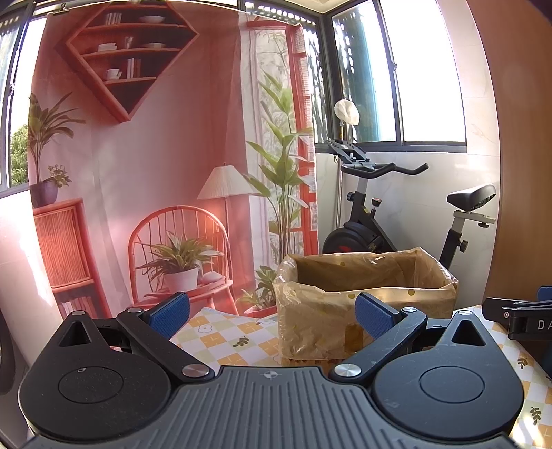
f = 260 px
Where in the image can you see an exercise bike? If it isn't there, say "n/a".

360,212

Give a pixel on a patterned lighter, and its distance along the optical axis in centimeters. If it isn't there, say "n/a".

n/a

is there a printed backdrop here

yes

